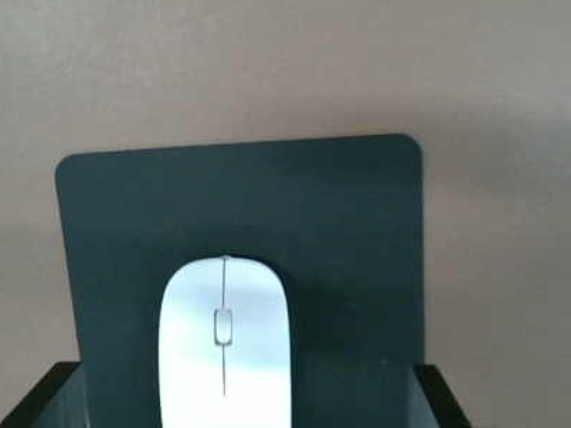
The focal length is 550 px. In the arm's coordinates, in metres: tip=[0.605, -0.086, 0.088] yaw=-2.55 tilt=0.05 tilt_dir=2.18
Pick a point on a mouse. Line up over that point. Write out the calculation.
Mouse: pixel (224, 311)
Where the gripper would land: (257, 303)
Gap right in the image: about -0.015 m
Gap up in the image: about -0.003 m
Image right, in the arm's axes = (cos(yaw), sin(yaw)) = (cos(-2.55), sin(-2.55)) = (-0.830, -0.558)
Image up, in the arm's axes = (-sin(yaw), cos(yaw)) = (0.558, -0.830)
Move = gap right * image right + gap up * image up = -0.015 * (-0.830, -0.558) + (-0.003) * (0.558, -0.830) = (0.011, 0.011) m
Goal = tip + move = (0.605, -0.086) + (0.011, 0.011) = (0.616, -0.075) m
Distance to move = sqrt(0.011^2 + 0.011^2) = 0.016 m
Lined up already (within 0.02 m)? 0.016 < 0.02, so yes
